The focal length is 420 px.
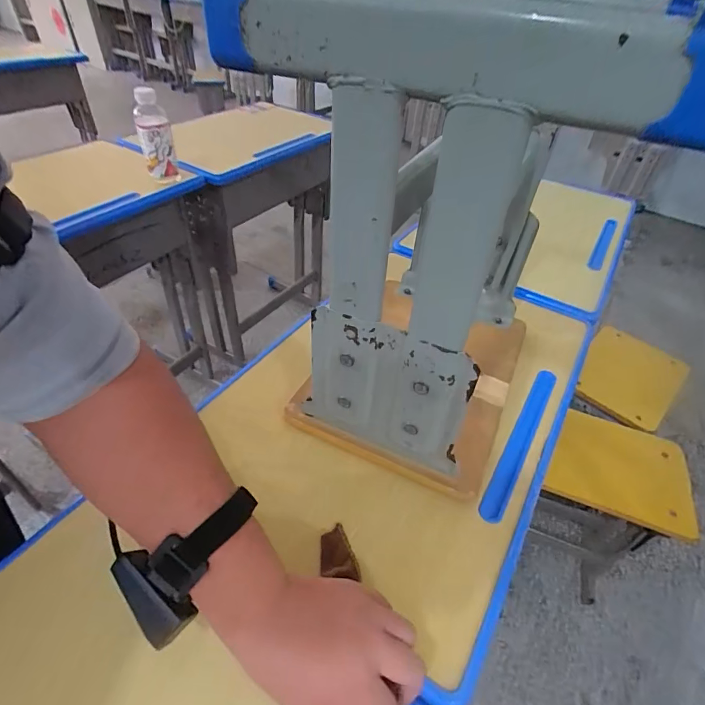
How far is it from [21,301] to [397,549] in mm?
359

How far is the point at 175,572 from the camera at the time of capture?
0.287 metres

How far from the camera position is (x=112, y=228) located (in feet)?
3.100

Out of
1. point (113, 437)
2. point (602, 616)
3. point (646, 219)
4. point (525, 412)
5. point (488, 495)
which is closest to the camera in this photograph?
point (113, 437)

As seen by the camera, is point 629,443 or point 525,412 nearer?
point 525,412

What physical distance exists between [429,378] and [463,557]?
0.185 meters

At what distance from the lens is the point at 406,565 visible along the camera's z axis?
398 mm

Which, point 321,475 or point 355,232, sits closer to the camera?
point 321,475

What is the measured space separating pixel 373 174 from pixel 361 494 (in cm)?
85.0

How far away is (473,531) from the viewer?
424mm

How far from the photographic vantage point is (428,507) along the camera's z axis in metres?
0.433

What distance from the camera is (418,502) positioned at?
17.14 inches

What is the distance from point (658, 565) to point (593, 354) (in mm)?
575

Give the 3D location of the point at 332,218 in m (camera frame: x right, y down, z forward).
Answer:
(-0.065, -0.442, 1.392)

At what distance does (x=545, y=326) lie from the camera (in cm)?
67.2

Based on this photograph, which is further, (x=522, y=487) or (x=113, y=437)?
(x=522, y=487)

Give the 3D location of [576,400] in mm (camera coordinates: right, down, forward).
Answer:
(531, 114, 1000)

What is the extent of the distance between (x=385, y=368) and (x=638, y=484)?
72.8 centimetres

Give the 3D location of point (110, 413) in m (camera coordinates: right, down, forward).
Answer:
(-0.162, 0.041, 0.283)

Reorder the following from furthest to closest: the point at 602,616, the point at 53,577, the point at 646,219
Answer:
the point at 646,219 → the point at 602,616 → the point at 53,577

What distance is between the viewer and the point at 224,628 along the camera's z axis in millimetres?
288

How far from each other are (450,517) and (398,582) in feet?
0.271

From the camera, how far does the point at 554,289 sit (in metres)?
0.778
